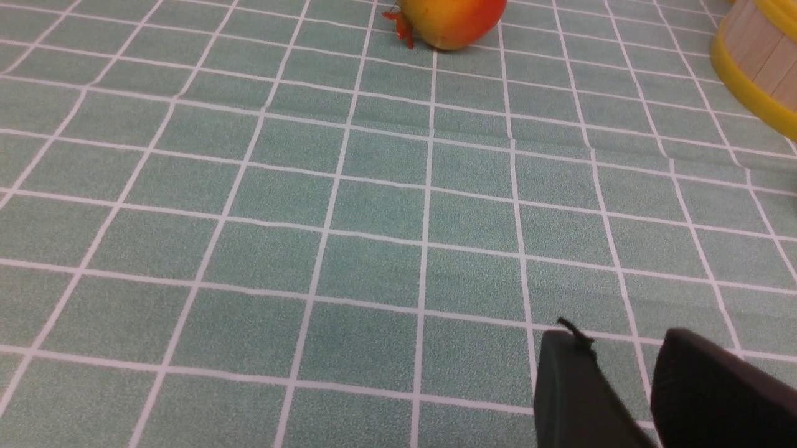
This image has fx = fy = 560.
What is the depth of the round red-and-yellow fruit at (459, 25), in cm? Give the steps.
Physical size ≈ 7.0 cm
Edge pixels: (395, 25), (495, 25)
Apparent size = 495 − 395 = 100 px
Depth = focal length × physical size ÷ apparent size = 560 × 7.0 ÷ 100 = 39.2 cm
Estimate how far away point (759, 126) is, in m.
0.40
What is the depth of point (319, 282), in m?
0.25
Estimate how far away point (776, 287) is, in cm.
28.9
